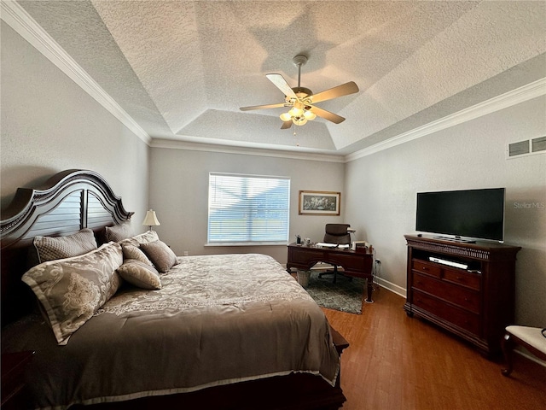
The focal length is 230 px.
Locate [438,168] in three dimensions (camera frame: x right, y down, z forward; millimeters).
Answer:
(2298, -505, 3184)

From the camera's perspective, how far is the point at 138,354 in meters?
1.23

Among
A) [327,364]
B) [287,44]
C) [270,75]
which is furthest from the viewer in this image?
[287,44]

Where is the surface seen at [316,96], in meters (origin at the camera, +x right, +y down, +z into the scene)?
(0.40, -0.98, 2.08)

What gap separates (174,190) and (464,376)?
4659mm

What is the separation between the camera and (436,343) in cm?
242

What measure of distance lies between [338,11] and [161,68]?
165 centimetres

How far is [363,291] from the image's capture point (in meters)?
3.84

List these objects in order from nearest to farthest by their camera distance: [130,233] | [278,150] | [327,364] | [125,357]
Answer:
[125,357]
[327,364]
[130,233]
[278,150]

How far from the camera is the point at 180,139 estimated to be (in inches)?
168

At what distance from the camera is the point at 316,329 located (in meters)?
1.49

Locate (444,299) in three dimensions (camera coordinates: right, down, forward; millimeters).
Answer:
(1942, 1071, 2598)

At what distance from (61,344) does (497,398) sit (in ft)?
9.57

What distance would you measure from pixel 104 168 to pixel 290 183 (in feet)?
11.0

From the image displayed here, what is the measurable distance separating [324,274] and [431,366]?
2689mm

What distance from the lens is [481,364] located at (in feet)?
6.88

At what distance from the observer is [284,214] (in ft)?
16.7

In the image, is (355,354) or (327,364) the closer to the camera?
(327,364)

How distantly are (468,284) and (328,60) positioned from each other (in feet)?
8.89

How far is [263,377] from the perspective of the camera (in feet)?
4.52

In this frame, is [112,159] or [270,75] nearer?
[270,75]

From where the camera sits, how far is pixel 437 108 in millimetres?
2746

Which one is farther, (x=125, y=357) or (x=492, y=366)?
(x=492, y=366)
